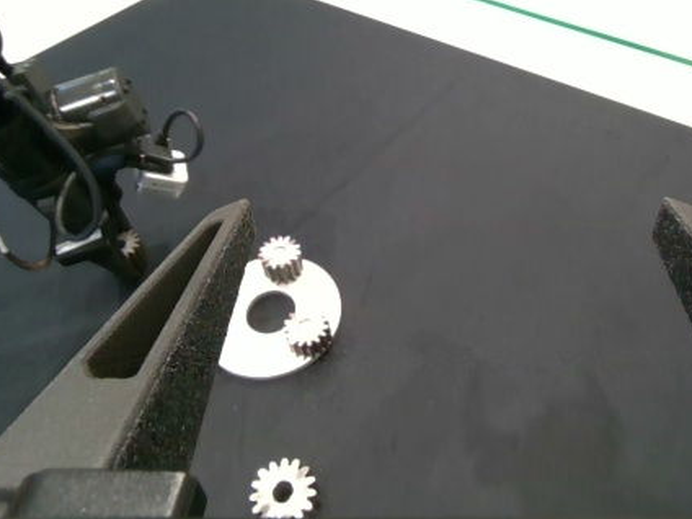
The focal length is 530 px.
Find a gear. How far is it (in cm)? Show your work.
Pixel: (284, 485)
Endpoints: (253, 488), (314, 488)
Size in pixels = 314 - 253 = 61 px
True size ≈ 4.8 cm
Distance = focal length * true size / size in pixels = 530 * 4.8 / 61 = 41.7 cm
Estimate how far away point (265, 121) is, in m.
0.726
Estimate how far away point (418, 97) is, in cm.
75.4
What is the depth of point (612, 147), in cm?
68.0
